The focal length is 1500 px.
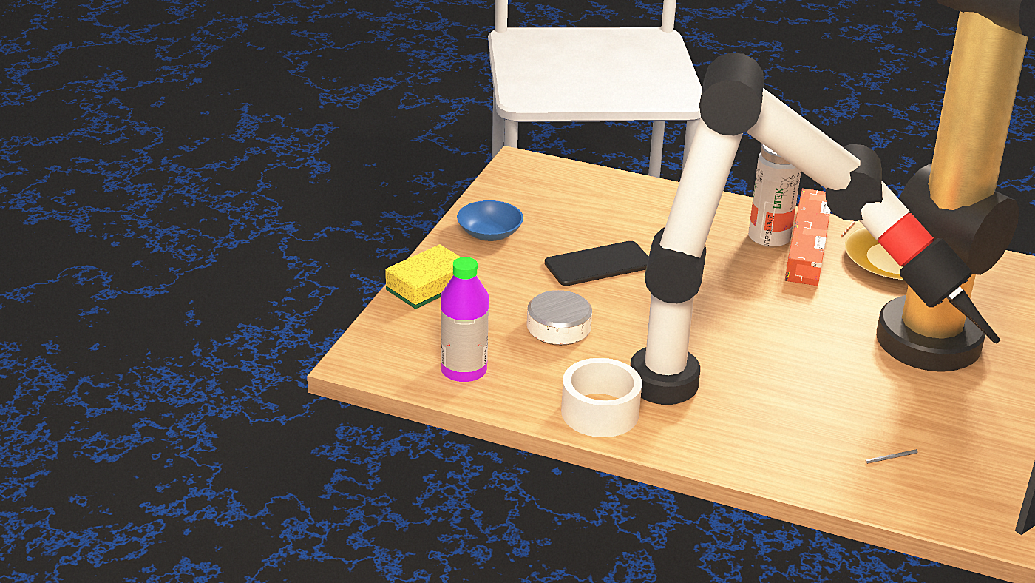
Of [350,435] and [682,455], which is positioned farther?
[350,435]

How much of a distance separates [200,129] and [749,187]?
4.698 ft

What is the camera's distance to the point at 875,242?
2173mm

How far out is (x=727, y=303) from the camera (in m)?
2.04

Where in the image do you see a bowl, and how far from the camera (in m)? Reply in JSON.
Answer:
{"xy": [490, 220], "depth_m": 2.195}

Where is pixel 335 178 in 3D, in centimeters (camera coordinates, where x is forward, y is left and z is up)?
(372.9, 45.4, 28.1)

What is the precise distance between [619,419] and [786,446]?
0.667ft

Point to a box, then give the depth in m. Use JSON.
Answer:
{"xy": [808, 238], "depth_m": 2.114}

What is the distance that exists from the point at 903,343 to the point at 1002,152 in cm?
27.8

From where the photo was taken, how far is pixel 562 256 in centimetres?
211.2

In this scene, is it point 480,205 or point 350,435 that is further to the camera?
point 350,435

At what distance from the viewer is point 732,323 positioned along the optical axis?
78.68 inches

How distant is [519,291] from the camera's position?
2048 millimetres

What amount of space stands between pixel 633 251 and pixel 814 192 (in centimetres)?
30.6

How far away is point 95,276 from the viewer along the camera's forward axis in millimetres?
3330

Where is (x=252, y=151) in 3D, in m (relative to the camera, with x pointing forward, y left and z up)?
(3.835, 0.679, 0.359)

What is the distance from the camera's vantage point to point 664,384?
182.7 centimetres

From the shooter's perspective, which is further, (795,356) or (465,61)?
(465,61)

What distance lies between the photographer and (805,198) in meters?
2.21
